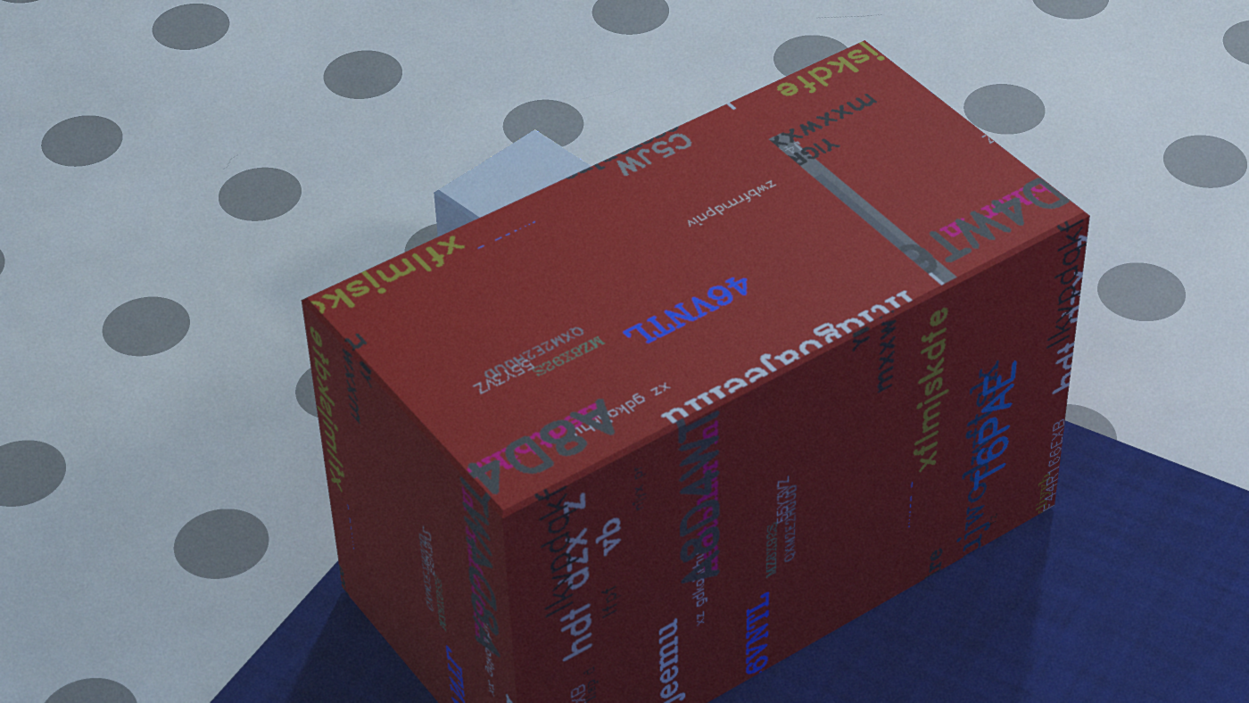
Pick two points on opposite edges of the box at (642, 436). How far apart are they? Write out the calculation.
True size: about 15.7 cm
Edge pixels: (340, 576), (1087, 232)
Size in the image = sqrt((1087 - 340)^2 + (576 - 232)^2) = 822 px
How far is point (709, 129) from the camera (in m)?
0.52
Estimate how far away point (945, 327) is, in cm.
48.9
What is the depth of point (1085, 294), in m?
0.60
